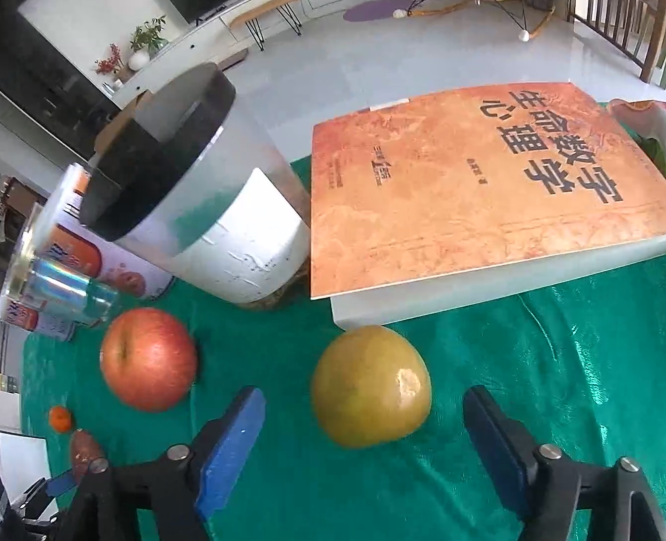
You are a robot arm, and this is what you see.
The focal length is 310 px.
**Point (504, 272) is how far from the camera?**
Its depth is about 11.3 cm.

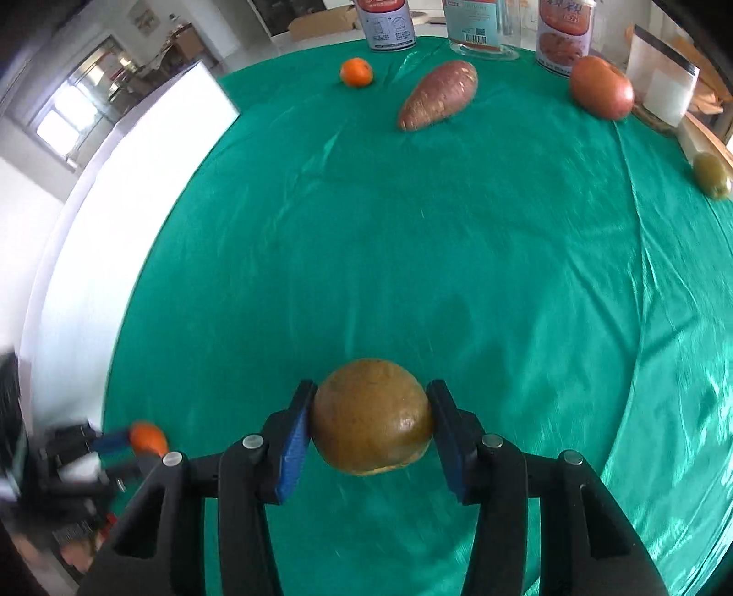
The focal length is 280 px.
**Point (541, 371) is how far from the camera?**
Its depth is about 11.8 cm.

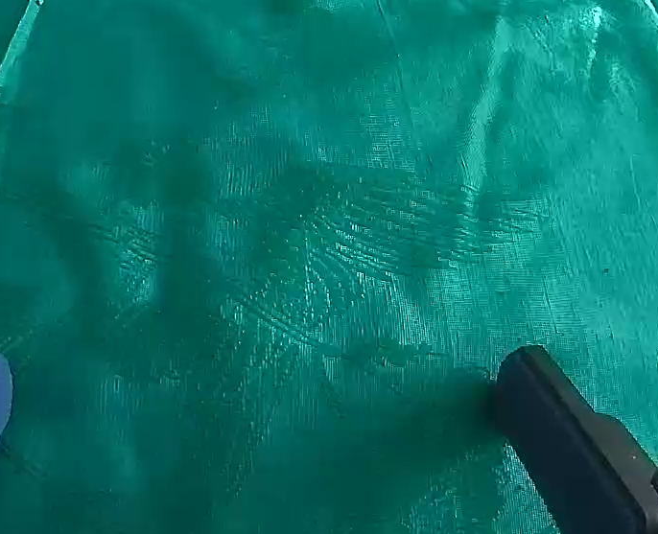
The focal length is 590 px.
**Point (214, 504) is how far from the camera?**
Its depth is about 10.3 cm.

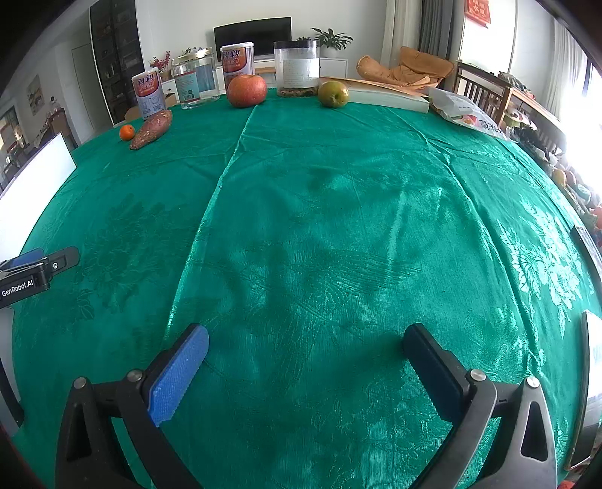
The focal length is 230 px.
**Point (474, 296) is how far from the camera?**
Its depth is about 12.0 cm.

